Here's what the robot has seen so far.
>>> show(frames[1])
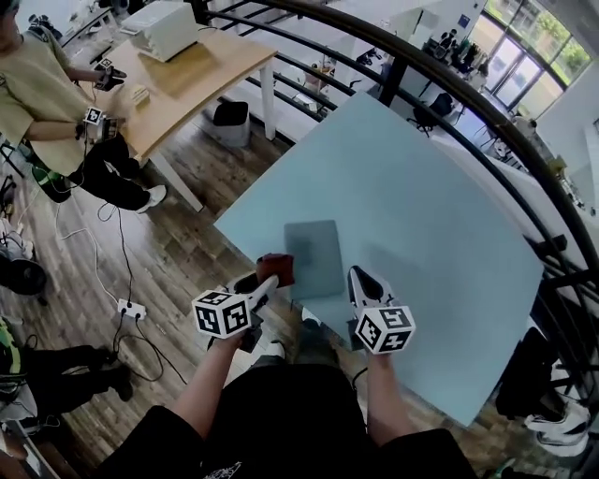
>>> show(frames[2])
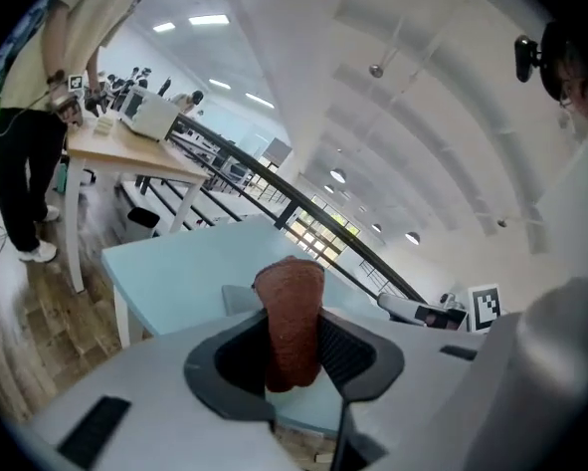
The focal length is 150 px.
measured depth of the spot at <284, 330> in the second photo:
8.8cm
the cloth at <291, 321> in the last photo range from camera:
8.9cm
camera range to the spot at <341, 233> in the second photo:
96.2cm
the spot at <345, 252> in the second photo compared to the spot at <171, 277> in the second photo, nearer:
The spot at <171, 277> in the second photo
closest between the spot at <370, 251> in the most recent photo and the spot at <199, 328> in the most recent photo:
The spot at <199, 328> in the most recent photo
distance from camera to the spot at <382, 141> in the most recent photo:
338.4cm
